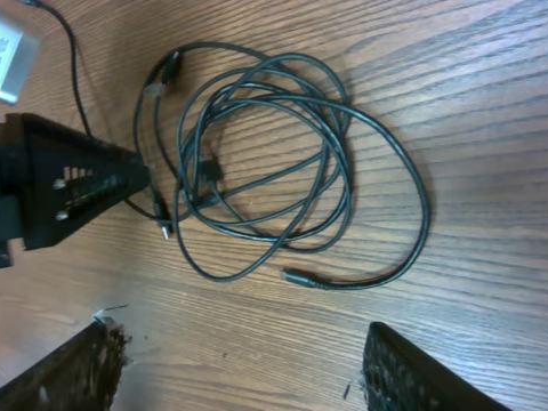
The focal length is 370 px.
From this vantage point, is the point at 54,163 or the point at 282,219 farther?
the point at 282,219

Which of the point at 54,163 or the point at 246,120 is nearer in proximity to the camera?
the point at 54,163

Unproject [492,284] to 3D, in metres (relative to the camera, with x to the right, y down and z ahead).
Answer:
(0.131, 0.048, 0.231)

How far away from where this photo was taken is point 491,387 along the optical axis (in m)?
0.246

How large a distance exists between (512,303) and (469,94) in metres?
0.125

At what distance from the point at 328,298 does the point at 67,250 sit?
38.1 centimetres

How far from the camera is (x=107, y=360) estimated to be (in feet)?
0.258

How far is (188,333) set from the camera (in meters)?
0.393

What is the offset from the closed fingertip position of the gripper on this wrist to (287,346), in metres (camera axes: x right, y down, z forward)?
(0.018, 0.089, 0.232)

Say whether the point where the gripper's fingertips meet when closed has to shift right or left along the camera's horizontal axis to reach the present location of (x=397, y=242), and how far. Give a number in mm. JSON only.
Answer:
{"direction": "right", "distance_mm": 89}

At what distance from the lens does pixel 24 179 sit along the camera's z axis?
0.195m

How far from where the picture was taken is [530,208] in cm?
21.2

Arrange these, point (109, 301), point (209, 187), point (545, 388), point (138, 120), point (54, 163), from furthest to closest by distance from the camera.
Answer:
point (109, 301) > point (138, 120) > point (209, 187) > point (545, 388) > point (54, 163)

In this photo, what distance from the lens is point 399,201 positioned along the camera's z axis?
247 millimetres

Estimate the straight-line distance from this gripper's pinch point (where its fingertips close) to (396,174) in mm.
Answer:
181

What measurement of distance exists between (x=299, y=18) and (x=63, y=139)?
17.6 cm

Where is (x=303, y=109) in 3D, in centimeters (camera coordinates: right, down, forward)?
(2.0, -6.9, 26.5)

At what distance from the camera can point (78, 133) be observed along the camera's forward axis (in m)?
0.247

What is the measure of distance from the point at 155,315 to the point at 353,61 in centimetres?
33.7

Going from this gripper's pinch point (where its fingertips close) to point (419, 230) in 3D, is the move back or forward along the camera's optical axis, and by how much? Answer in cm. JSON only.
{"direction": "forward", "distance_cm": 15.0}

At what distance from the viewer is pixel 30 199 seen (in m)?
0.200

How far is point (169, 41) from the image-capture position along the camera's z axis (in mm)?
314

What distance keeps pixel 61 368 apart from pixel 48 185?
0.174 m

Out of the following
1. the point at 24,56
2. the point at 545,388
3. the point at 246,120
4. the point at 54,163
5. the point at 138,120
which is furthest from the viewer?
the point at 138,120

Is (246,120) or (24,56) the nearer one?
(24,56)

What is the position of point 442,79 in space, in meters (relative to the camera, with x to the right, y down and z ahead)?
(0.097, -0.073, 0.219)

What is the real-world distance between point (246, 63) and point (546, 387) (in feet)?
0.944
